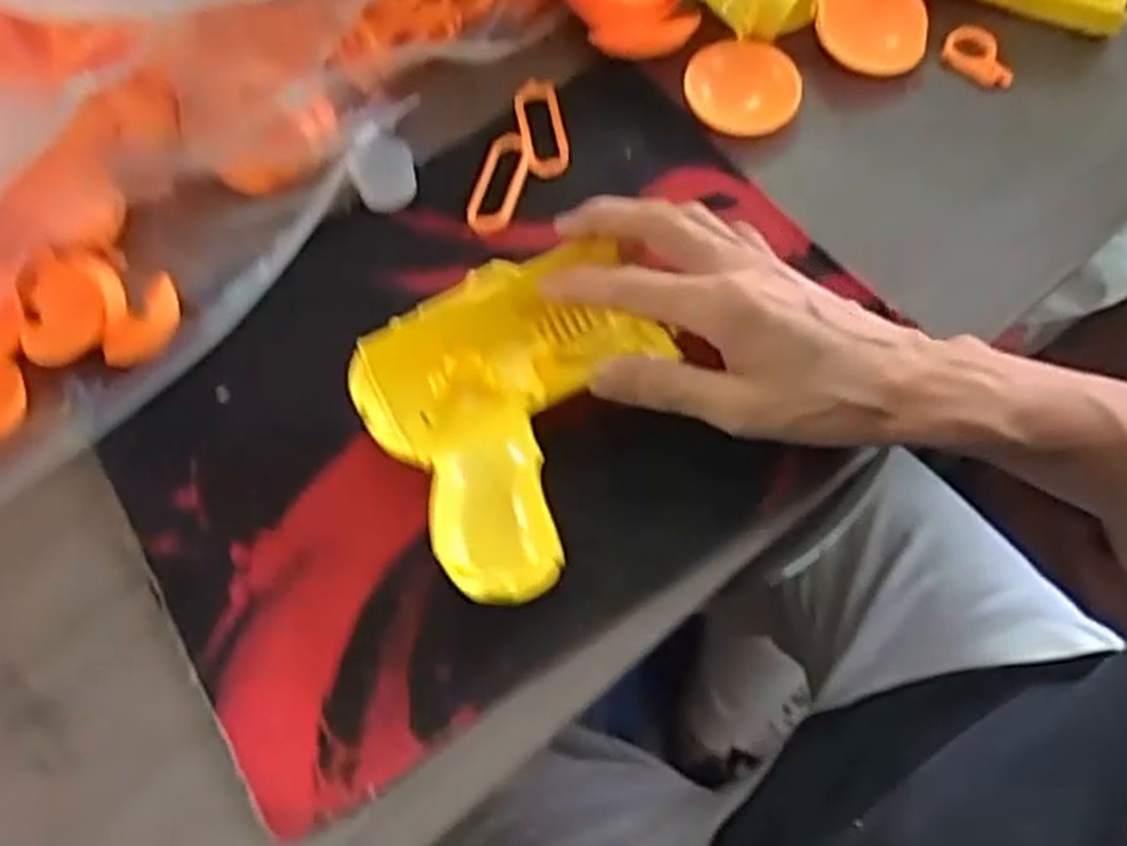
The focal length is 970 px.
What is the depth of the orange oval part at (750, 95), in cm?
47.1
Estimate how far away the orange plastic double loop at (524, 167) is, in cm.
46.9
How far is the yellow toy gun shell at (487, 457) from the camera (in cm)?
39.4
